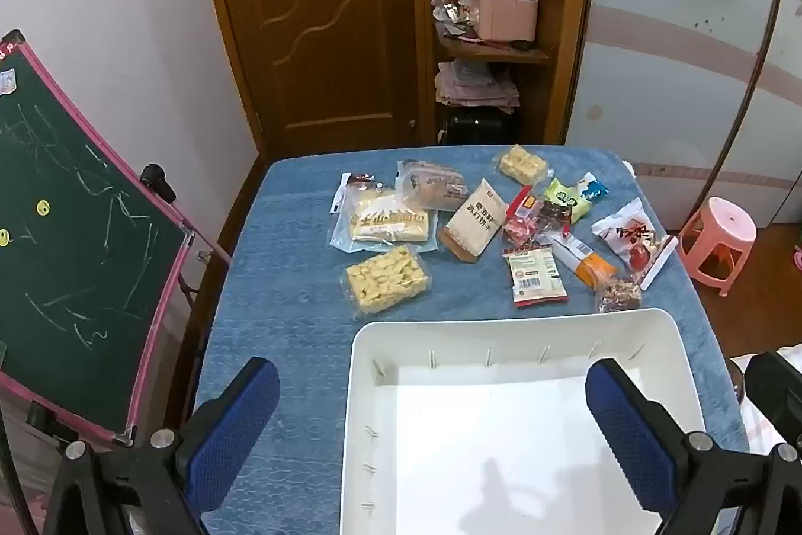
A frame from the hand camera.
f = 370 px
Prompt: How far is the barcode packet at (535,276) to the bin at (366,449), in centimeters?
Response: 27.9 cm

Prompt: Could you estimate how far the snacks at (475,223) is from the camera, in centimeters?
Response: 48.2 cm

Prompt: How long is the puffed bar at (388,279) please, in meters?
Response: 0.092 m

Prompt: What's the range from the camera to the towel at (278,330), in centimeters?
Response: 41.3 cm

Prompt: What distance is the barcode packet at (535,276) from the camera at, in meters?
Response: 0.437 m

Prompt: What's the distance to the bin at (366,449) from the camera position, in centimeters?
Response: 30.3 cm

